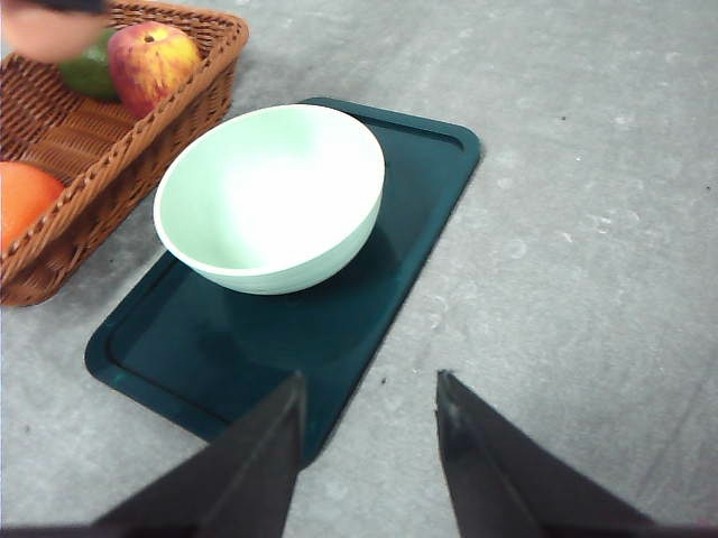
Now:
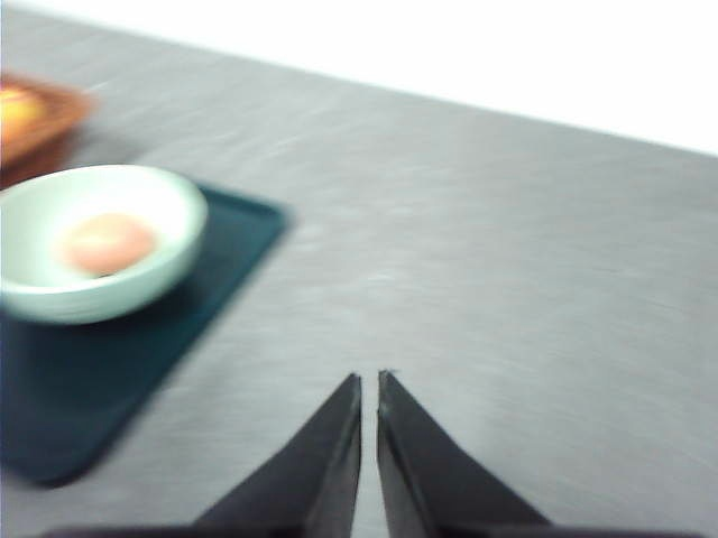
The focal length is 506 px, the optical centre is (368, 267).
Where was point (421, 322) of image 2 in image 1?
[679, 284]
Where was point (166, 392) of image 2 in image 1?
[376, 371]
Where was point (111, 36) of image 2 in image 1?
out of view
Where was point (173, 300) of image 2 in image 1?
[369, 258]
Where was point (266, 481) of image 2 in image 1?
on the gripper
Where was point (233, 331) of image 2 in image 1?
[438, 295]
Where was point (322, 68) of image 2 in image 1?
out of view
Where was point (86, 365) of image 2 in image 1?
[294, 337]
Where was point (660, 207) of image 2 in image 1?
out of view
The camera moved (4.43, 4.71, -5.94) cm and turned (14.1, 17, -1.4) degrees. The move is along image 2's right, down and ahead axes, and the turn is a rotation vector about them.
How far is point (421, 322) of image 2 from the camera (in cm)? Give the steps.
Same point in image 1: (679, 284)
Lens distortion: small
Without the rotation = (679, 284) rotated by (-14.1, -17, 1.4) degrees = (505, 408)
Parallax in y = 408 - 322 = 86 px
Pixels from centre = 408 - 267 = 141 px
Depth = (focal length * move down - pixels from centre * move ahead) / parallax = (506 * 4.71 - 141 * (-5.94)) / 86 = (2383.26 - (-837.54)) / 86 = 3220.8 / 86 = 37.5 cm
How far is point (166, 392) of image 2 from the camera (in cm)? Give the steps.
Same point in image 1: (376, 371)
Lens distortion: small
Without the rotation = (376, 371) rotated by (-14.1, -17, 1.4) degrees = (210, 518)
Parallax in y = 518 - 392 = 126 px
Pixels from centre = 518 - 267 = 251 px
Depth = (focal length * move down - pixels from centre * move ahead) / parallax = (506 * 4.71 - 251 * (-5.94)) / 126 = (2383.26 - (-1490.94)) / 126 = 3874.2 / 126 = 30.7 cm
